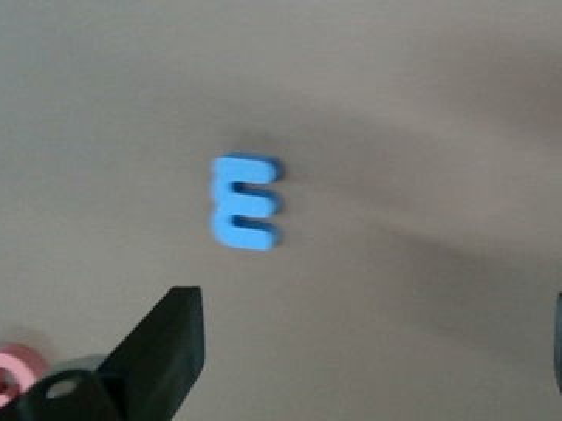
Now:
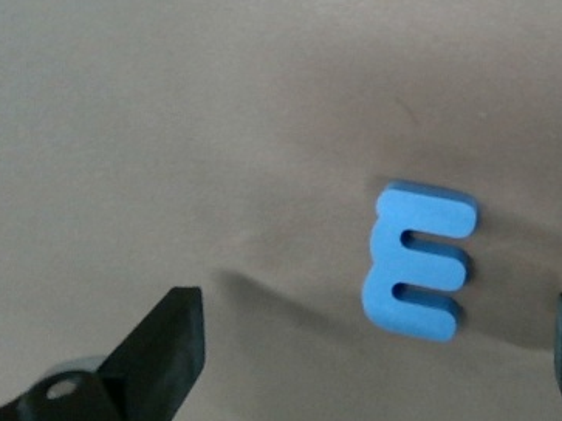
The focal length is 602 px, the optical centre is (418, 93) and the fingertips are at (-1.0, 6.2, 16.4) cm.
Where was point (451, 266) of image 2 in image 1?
[265, 202]
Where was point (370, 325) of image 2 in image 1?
[218, 243]
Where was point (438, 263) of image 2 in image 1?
[257, 201]
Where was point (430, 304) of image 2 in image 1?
[255, 227]
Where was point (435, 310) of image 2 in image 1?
[259, 230]
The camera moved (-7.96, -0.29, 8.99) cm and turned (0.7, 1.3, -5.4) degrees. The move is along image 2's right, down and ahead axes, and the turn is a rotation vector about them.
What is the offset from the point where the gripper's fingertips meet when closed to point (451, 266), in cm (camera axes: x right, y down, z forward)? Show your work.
Match in image 1: (265, 202)
Lens distortion: small
Without the rotation = (265, 202) rotated by (-0.7, -1.3, 5.4) degrees = (240, 195)
Disparity in x = 240 - 451 = -211 px
Pixels from centre = 240 - 418 = -178 px
Depth = (focal length * move right - pixels from centre * move ahead) / disparity = (602 * (-7.96) - (-178) * 8.99) / (-211) = (-4791.92 - (-1600.22)) / (-211) = -3191.7 / (-211) = 15.1 cm
Right of the camera = (x - centre x) * depth / focal length = (451 - 418) * 15.1 / 602 = 0.8 cm
Down from the camera = (y - centre y) * depth / focal length = (266 - 93) * 15.1 / 602 = 4.3 cm
From the fingertips = (right, down, depth) - fingertips = (0.8, 4.3, 15.1) - (-1.0, 6.2, 16.4) = (1.8, -1.9, -1.3) cm
Between the fingers? no
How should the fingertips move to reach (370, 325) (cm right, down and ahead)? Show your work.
Match in image 1: (218, 243)
Lens distortion: small
Without the rotation = (218, 243) rotated by (-0.7, -1.3, 5.4) degrees = (188, 232)
Disparity in x = 188 - 370 = -182 px
Pixels from centre = 188 - 418 = -230 px
Depth = (focal length * move right - pixels from centre * move ahead) / disparity = (602 * (-7.96) - (-230) * 8.99) / (-182) = (-4791.92 - (-2067.7)) / (-182) = -2724.22 / (-182) = 15.0 cm
Right of the camera = (x - centre x) * depth / focal length = (370 - 418) * 15.0 / 602 = -1.2 cm
Down from the camera = (y - centre y) * depth / focal length = (325 - 93) * 15.0 / 602 = 5.8 cm
From the fingertips = (right, down, depth) - fingertips = (-1.2, 5.8, 15.0) - (-1.0, 6.2, 16.4) = (-0.2, -0.4, -1.4) cm
Between the fingers? yes
